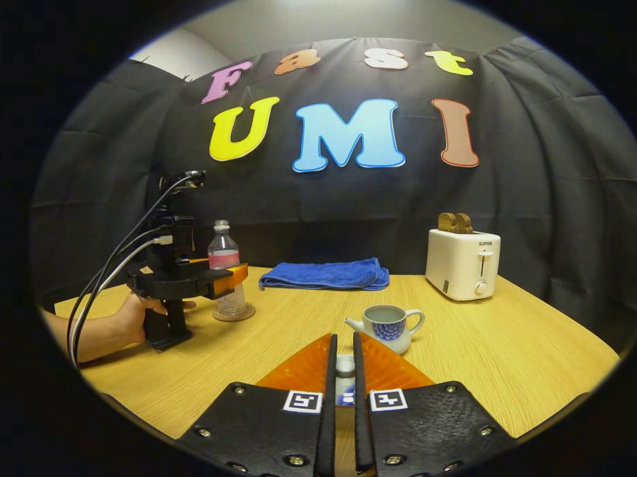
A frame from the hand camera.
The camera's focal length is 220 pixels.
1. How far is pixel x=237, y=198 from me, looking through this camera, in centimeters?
70.3 cm
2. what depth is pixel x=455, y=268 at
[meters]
0.376 m
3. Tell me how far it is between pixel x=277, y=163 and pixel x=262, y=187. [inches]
4.1 in
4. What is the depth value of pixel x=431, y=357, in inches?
8.3 in
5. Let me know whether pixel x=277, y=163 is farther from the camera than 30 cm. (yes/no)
Yes
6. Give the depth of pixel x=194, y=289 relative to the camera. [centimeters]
23.5 cm
